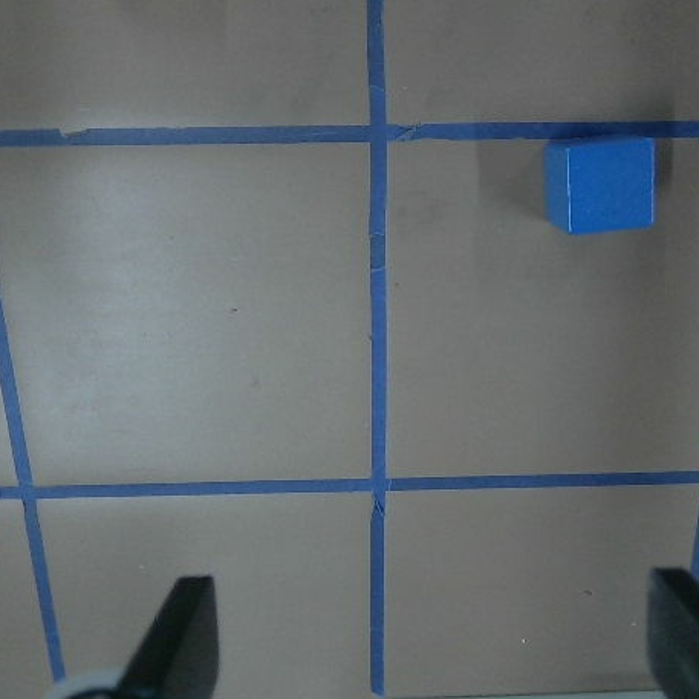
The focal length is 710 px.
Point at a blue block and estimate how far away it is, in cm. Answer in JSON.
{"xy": [597, 178], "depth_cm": 39.1}
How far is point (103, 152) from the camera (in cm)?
42.8
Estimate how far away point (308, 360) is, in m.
0.471
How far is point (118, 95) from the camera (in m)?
0.418
